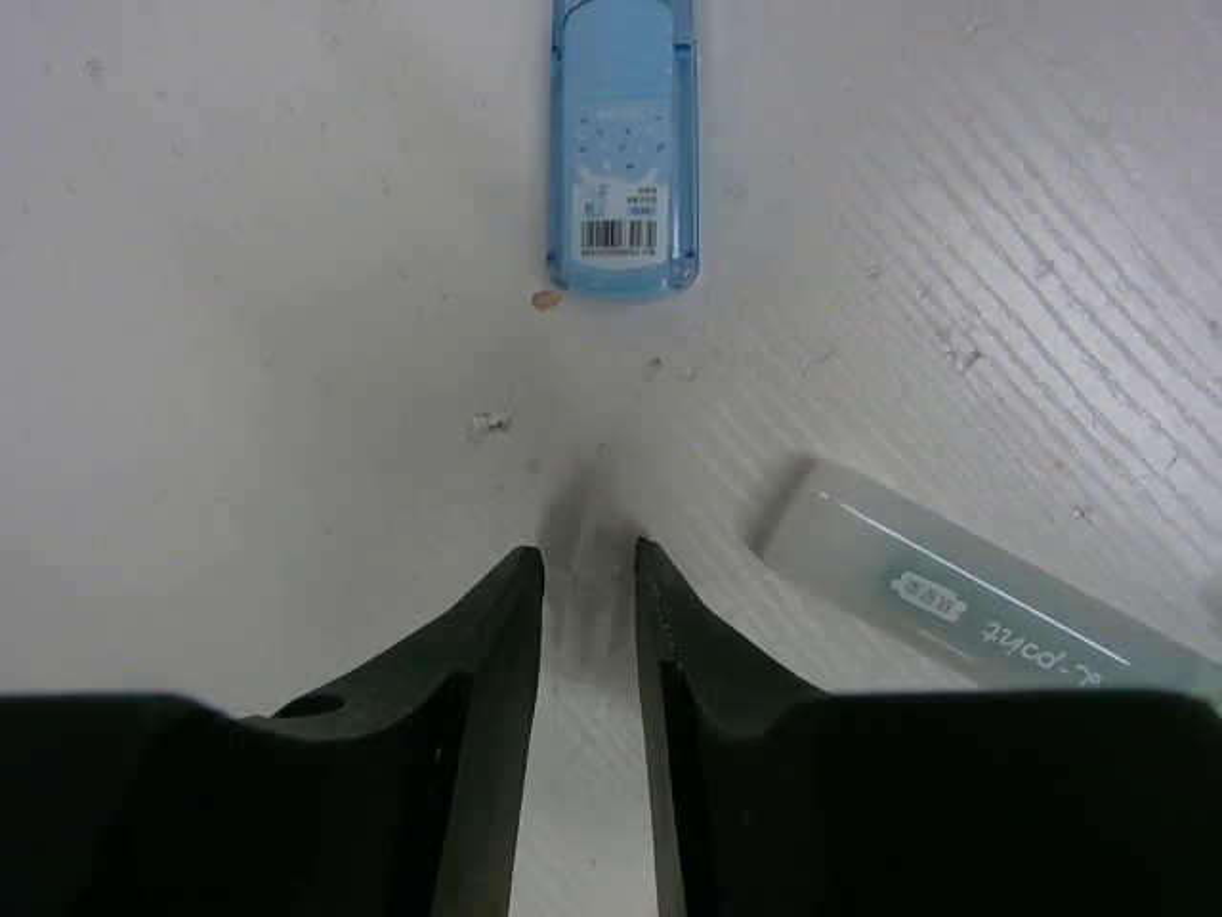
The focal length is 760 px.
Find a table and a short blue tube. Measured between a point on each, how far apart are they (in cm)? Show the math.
Table: pixel (230, 287), depth ≈ 15.7 cm
Short blue tube: pixel (625, 144), depth ≈ 12.6 cm
Gap in the image plane ≈ 8.4 cm
Depth gap = 15.7 - 12.6 = 3.1 cm
Total distance = √(gap in the image plane² + depth gap²) = √(8.4² + 3.1²) = 9.0 cm
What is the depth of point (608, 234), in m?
0.13
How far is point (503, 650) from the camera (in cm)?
10.2
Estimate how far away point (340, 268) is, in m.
0.15
